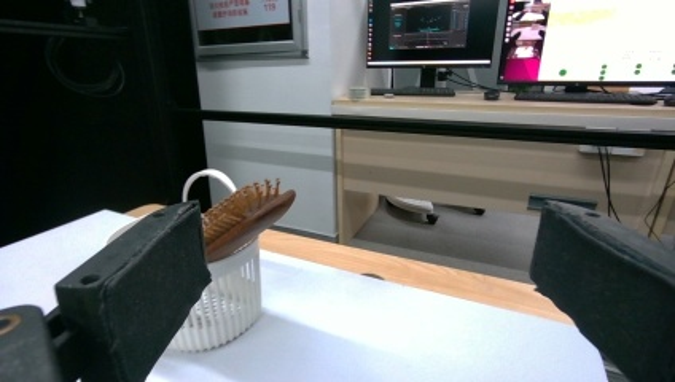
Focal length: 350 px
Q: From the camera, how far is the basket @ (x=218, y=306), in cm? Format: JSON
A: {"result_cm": 32.6}
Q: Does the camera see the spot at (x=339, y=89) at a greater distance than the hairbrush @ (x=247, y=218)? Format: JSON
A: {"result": true}
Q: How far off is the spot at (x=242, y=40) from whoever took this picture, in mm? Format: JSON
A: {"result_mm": 1548}
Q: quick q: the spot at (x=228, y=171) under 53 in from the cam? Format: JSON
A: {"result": false}
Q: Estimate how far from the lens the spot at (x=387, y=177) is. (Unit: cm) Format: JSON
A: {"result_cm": 151.8}
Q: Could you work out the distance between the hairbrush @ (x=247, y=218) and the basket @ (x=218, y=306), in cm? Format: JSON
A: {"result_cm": 10.7}
